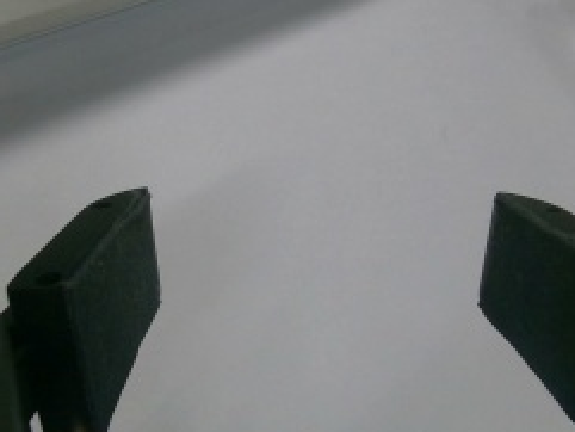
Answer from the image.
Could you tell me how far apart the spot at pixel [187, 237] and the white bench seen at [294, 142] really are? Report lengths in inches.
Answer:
Around 2.9in
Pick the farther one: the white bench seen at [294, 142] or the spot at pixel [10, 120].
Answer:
The white bench seen at [294, 142]
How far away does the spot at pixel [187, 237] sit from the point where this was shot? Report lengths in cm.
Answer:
Around 20.8cm
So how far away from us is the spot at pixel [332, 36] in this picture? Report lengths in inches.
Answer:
Around 11.6in
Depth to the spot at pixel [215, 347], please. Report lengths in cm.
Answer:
Around 19.0cm
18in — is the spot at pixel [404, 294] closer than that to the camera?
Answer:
Yes
